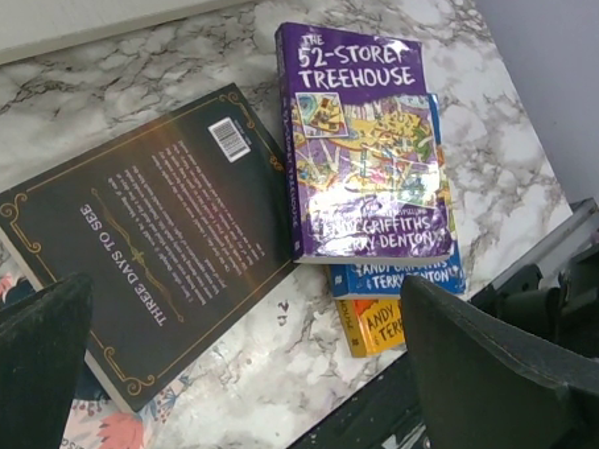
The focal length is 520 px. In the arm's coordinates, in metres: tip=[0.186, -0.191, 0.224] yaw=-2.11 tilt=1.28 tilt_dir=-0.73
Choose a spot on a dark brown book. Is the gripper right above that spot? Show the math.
Dark brown book: pixel (169, 214)
Spot straight below the gripper: (71, 351)
Gap right in the image ≈ 0.043 m
Gap up in the image ≈ 0.089 m
Image right, in the arm's axes = (cos(yaw), sin(yaw)) = (cos(-2.11), sin(-2.11)) = (-0.513, -0.858)
Image up, in the arm's axes = (-sin(yaw), cos(yaw)) = (0.858, -0.513)
Move = gap right * image right + gap up * image up = 0.043 * (-0.513, -0.858) + 0.089 * (0.858, -0.513) = (0.054, -0.083) m
New position = tip + move = (0.186, -0.191) + (0.054, -0.083) = (0.240, -0.274) m
Length of the move = sqrt(0.054^2 + (-0.083)^2) = 0.099 m
Lined up (within 0.02 m)? 0.099 >= 0.02, so no
